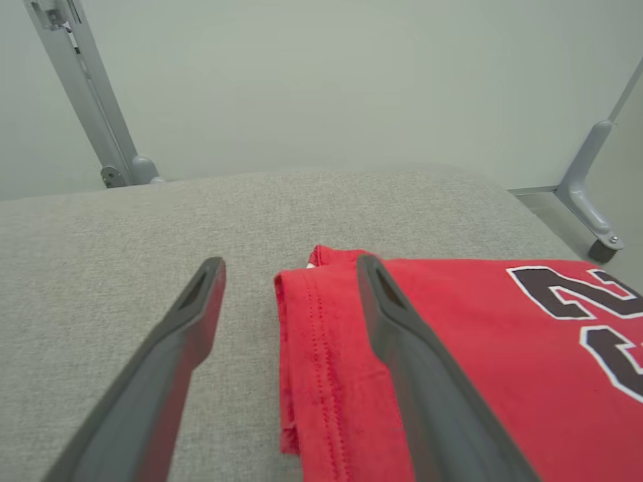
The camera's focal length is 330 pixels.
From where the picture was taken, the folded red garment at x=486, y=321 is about 18.1 cm away.
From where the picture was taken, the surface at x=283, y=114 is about 60.6 cm away.
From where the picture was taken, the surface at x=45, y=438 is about 14.2 cm away.
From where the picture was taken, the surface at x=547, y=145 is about 76.0 cm away.
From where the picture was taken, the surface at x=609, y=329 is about 18.8 cm away.
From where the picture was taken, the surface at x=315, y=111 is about 61.3 cm away.
